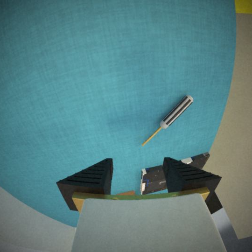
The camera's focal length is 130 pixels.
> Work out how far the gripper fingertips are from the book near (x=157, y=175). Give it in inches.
The straight-line distance between the gripper tips and the book near (x=157, y=175) is 9.1 in.
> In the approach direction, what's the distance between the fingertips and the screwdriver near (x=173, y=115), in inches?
Only counting the approach direction, the screwdriver near (x=173, y=115) is forward of the fingertip plane by 4.0 in.
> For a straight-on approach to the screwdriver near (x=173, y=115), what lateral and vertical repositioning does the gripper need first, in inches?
The horizontal and vertical correction to target the screwdriver near (x=173, y=115) is 2.6 in to the right and 0.5 in up.
